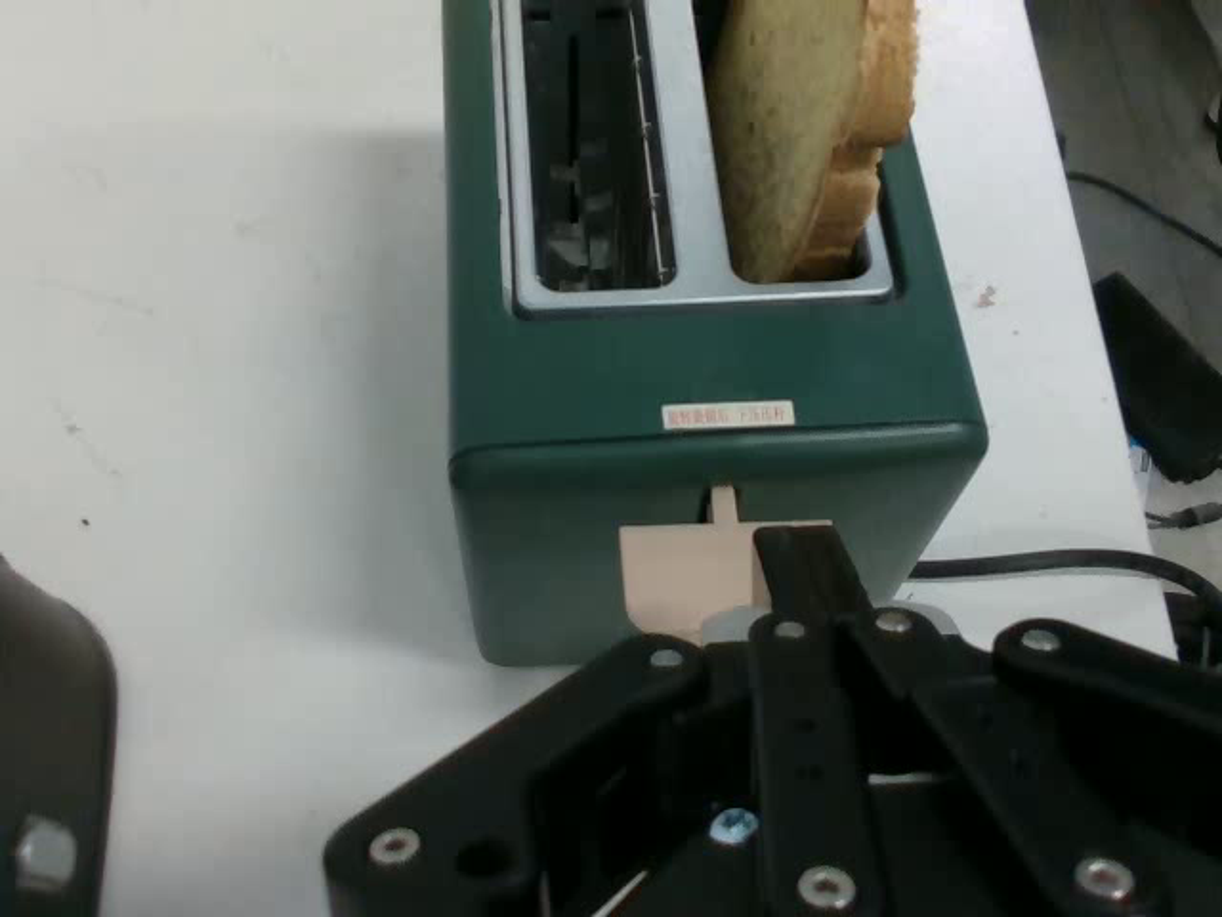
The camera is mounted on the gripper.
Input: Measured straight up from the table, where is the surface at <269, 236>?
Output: Around 0 mm
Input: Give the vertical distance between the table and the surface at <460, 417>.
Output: Around 154 mm
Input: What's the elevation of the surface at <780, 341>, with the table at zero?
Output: Around 158 mm
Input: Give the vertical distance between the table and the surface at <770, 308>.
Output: Around 158 mm
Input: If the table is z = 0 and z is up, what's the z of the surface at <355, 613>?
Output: Around 0 mm
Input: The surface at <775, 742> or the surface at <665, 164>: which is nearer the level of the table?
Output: The surface at <665, 164>
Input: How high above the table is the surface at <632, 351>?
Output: Around 158 mm
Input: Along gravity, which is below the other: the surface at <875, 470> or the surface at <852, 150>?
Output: The surface at <875, 470>
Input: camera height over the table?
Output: Around 384 mm
